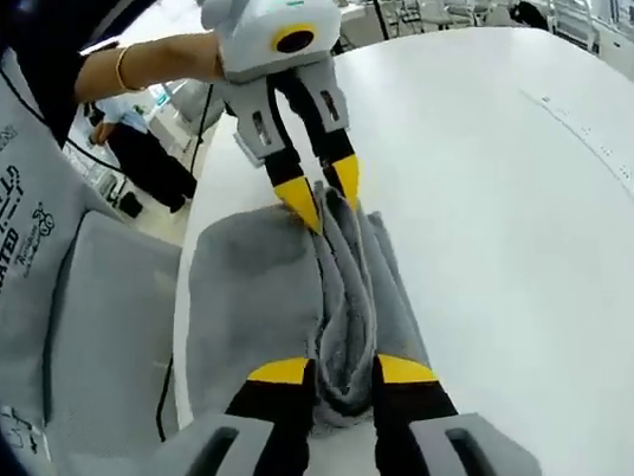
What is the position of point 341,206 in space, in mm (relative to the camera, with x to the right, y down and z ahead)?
(19, -24, 193)

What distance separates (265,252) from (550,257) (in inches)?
9.36

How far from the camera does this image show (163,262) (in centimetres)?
31.8

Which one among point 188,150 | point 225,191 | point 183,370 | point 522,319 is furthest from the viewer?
point 188,150

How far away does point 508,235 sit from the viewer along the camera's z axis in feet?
0.54

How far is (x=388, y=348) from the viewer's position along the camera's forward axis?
0.440 feet

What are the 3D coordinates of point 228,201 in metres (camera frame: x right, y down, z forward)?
(-0.127, -0.052, 0.346)

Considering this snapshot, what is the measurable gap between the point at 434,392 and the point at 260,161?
0.17m

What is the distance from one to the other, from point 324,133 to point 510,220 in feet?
0.57

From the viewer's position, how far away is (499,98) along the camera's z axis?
25.4 cm

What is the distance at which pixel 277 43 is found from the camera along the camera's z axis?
4.44 inches

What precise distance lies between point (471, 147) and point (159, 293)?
43.2cm

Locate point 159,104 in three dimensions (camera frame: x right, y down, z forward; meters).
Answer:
(-2.431, -2.025, 2.867)

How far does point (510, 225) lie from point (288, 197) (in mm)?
186

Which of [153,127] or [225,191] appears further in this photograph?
[153,127]

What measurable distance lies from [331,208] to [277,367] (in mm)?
133

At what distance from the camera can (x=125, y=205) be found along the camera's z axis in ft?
8.81

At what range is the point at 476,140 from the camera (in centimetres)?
23.1

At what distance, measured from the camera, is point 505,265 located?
155 millimetres

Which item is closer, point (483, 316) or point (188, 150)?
point (483, 316)

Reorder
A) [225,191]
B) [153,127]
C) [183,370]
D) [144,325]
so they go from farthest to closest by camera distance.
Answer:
[153,127], [225,191], [144,325], [183,370]

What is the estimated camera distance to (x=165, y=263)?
0.32 metres

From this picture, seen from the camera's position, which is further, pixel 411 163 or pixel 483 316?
pixel 411 163
